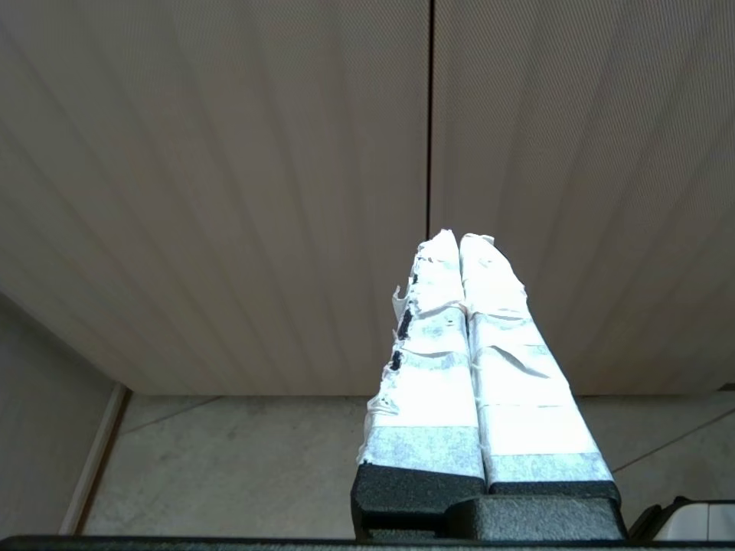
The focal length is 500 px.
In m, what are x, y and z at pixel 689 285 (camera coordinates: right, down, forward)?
(0.305, 0.009, 0.440)

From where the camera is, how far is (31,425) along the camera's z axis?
0.629m

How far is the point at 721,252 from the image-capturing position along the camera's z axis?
39.8 centimetres

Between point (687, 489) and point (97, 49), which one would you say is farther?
point (687, 489)

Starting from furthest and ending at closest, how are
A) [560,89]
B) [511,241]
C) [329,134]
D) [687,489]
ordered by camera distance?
[687,489]
[511,241]
[329,134]
[560,89]

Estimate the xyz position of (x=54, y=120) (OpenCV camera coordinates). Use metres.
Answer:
(-0.197, -0.098, 0.337)

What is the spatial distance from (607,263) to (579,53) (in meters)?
0.215

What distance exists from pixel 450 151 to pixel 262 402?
0.572 m

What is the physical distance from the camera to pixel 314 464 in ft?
2.367

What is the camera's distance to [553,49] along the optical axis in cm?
26.4

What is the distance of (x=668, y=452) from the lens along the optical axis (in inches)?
26.70

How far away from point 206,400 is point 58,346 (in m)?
0.215

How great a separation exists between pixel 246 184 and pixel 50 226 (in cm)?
18.6

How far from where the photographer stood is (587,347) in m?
0.561

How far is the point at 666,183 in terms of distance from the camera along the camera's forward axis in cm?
33.8

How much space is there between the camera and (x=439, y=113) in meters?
0.305

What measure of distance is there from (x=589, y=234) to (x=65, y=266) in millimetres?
467

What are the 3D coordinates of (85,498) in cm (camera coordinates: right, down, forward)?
(-37.9, 30.2, 70.6)

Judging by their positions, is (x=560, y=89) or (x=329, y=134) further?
(x=329, y=134)

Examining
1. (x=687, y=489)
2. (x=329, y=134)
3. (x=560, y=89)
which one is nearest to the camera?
(x=560, y=89)

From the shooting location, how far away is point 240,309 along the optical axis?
1.729 feet

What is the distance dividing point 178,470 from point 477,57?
694mm
